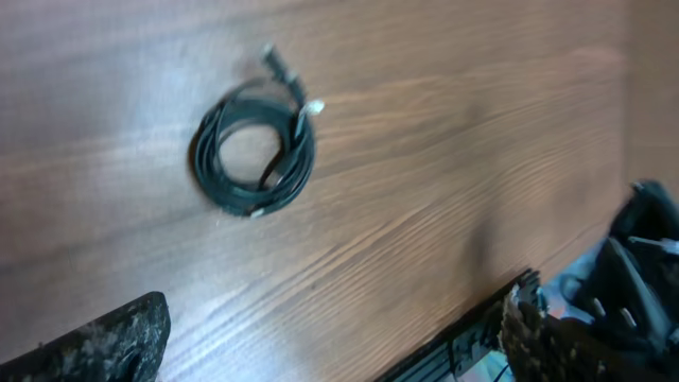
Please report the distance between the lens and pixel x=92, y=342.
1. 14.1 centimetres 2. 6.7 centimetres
2

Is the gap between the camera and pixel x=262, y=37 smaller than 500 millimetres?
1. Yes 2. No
1

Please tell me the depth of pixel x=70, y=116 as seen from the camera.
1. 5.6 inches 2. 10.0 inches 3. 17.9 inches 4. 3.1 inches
2

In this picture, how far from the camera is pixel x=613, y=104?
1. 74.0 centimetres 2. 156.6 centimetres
1

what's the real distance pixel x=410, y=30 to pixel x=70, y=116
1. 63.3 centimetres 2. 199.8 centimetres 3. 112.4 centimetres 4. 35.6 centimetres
4

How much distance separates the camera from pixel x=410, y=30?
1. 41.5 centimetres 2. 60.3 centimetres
1

